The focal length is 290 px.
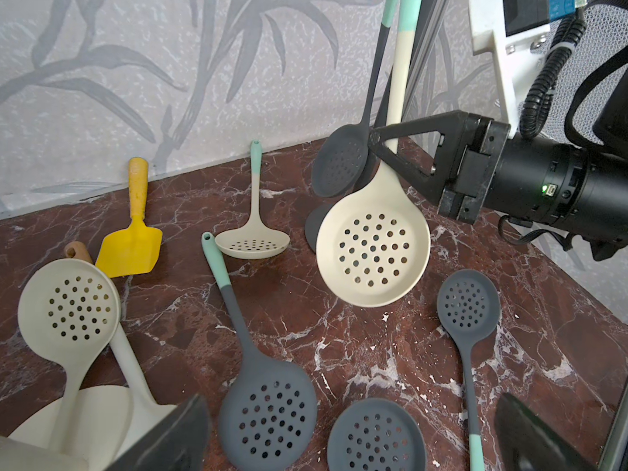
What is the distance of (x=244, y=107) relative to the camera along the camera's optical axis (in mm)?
577

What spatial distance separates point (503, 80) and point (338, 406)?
1.145 feet

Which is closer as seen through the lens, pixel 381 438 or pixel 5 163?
pixel 381 438

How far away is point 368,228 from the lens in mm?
274

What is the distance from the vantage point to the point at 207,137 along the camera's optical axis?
1.889 feet

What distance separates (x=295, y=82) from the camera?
1.982 feet

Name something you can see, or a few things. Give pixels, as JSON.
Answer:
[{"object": "hanging grey skimmer", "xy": [340, 165]}]

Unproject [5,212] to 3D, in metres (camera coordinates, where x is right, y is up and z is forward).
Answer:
(-0.414, 0.028, 0.462)

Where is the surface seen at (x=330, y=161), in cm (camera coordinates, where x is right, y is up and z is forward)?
(2.5, 9.4, 40.6)

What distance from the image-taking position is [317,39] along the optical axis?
0.571m

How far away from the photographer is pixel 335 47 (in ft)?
1.974

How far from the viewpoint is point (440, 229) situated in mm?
565

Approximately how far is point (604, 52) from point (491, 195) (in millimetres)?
482

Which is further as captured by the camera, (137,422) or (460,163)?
(137,422)

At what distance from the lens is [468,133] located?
200 millimetres

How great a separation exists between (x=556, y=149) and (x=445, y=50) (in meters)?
0.617

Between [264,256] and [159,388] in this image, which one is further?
[264,256]

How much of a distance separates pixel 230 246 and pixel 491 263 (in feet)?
1.546
